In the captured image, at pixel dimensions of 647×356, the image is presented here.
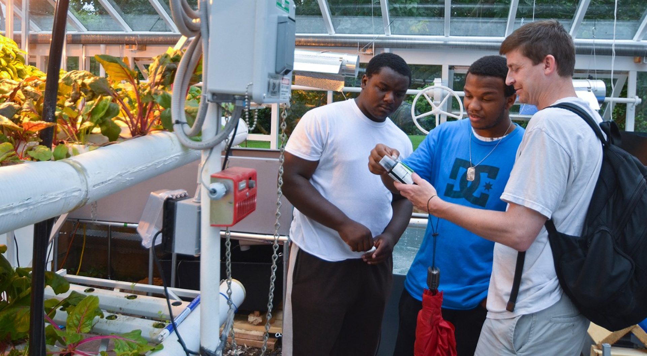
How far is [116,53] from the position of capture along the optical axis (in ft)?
22.3

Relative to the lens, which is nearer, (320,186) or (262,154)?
(320,186)

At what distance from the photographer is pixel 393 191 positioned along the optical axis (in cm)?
196

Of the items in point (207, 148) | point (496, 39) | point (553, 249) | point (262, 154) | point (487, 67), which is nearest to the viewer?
point (207, 148)

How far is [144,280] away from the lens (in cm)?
400

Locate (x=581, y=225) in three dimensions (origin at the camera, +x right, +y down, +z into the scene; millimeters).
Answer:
(631, 116, 1335)

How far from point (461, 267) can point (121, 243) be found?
3005mm

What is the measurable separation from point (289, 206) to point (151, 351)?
1693mm

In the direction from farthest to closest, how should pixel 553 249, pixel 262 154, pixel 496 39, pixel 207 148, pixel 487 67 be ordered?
pixel 496 39 → pixel 262 154 → pixel 487 67 → pixel 553 249 → pixel 207 148

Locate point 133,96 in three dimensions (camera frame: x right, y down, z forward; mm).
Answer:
(-534, -228, 1535)

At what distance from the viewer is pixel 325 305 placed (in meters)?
1.95

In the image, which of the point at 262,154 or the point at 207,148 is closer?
the point at 207,148

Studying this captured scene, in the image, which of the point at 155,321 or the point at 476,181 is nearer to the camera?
the point at 155,321

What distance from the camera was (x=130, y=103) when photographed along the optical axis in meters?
1.50

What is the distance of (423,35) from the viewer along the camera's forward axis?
602cm

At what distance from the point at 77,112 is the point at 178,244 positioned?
526 mm

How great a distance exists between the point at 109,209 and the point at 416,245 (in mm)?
1863

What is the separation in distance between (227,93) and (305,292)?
1.10 metres

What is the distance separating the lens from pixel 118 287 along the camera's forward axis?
1.87 meters

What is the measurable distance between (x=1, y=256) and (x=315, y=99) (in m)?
5.28

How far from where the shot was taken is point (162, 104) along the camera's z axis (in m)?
1.45

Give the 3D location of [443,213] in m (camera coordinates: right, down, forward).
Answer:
(0.32, 0.10, 1.47)

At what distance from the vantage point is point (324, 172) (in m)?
2.04
